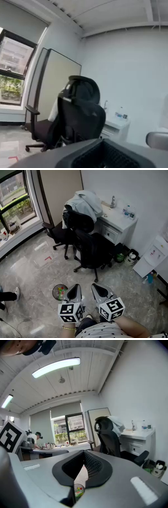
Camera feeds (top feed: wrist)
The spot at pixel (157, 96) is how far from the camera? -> Approx. 0.93 m.
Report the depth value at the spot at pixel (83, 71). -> Approx. 1.90 m.
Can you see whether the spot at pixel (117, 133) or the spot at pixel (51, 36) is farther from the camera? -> The spot at pixel (51, 36).
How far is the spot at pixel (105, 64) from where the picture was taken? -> Approx. 1.59 m.
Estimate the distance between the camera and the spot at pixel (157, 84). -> Approx. 0.97 m.
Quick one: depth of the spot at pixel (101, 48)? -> Approx. 1.76 m.
